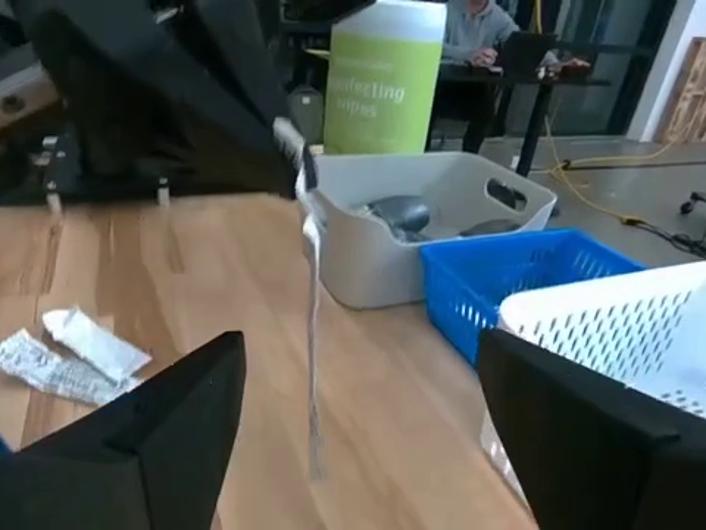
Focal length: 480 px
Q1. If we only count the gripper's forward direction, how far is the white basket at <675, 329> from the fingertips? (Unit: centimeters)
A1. 17.4 centimeters

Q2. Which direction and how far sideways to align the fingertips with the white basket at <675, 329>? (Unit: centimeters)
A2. 21.6 centimeters right

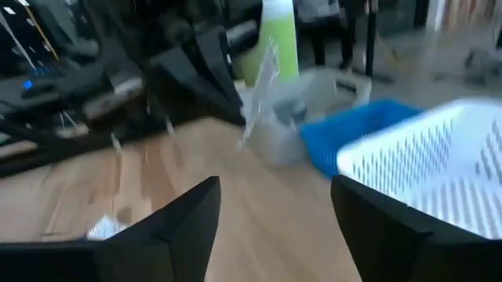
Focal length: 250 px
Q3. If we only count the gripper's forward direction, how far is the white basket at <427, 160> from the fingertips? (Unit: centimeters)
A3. 15.9 centimeters

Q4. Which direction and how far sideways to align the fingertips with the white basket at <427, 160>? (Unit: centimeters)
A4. 18.1 centimeters right

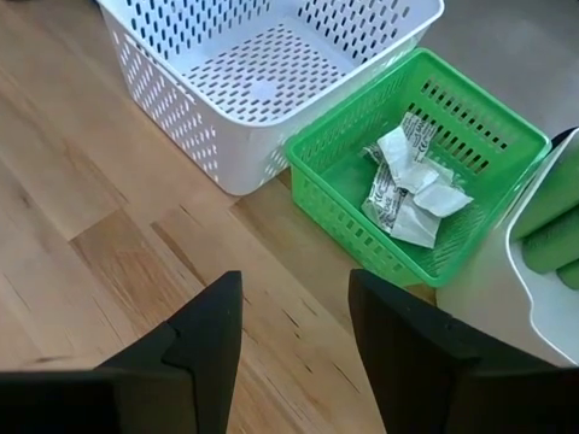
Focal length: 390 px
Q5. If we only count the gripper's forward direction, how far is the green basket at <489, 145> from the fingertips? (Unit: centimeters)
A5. 18.9 centimeters

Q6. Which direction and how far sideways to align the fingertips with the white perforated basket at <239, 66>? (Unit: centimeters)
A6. 3.2 centimeters left

